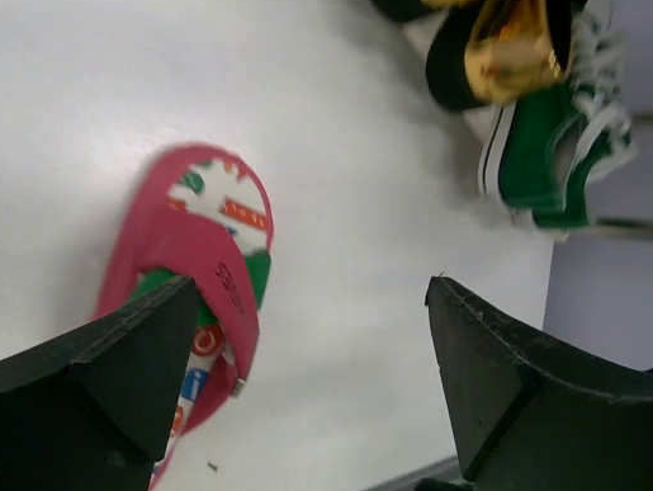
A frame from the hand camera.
**Question:** The white table located at 74,60 is how far from the camera?
1) 521 mm
2) 303 mm
**Answer:** 2

**Question:** The spot at pixel 307,85 is how far from the camera?
1) 417 mm
2) 4402 mm
3) 2007 mm
4) 914 mm
**Answer:** 1

**Question:** The spot at pixel 131,220 is how far from the camera?
1) 320 mm
2) 713 mm
3) 478 mm
4) 1065 mm
**Answer:** 1

**Question:** The spot at pixel 407,326 is how far from the camera?
1) 216 mm
2) 341 mm
3) 848 mm
4) 538 mm
**Answer:** 4

**Question:** The spot at pixel 515,234 is how far from the camera?
1) 658 mm
2) 382 mm
**Answer:** 1

**Question:** The spot at pixel 322,183 is how far from the camera?
1) 207 mm
2) 439 mm
**Answer:** 2

**Question:** Give me the direct distance from the spot at pixel 407,326 to the white table located at 74,60.
1) 394 mm
2) 895 mm
3) 594 mm
4) 262 mm
**Answer:** 1

